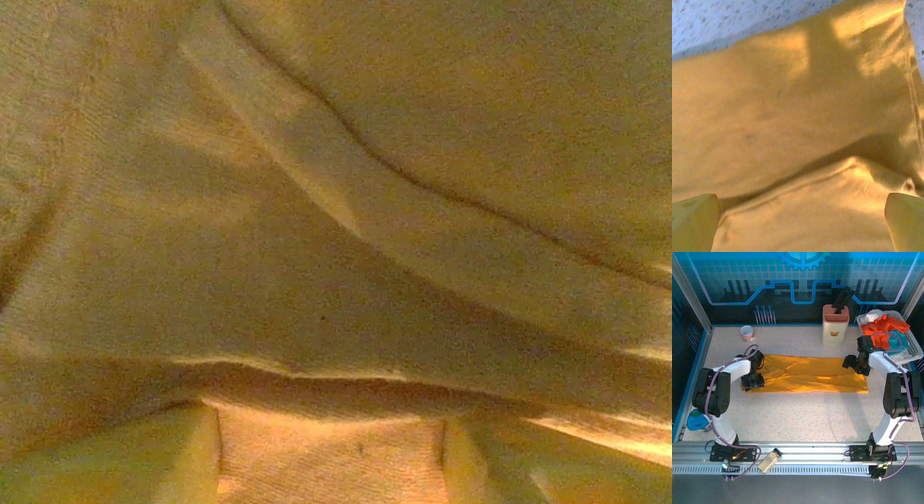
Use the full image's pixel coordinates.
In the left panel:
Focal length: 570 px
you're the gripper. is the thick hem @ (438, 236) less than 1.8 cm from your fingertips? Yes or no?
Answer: No.
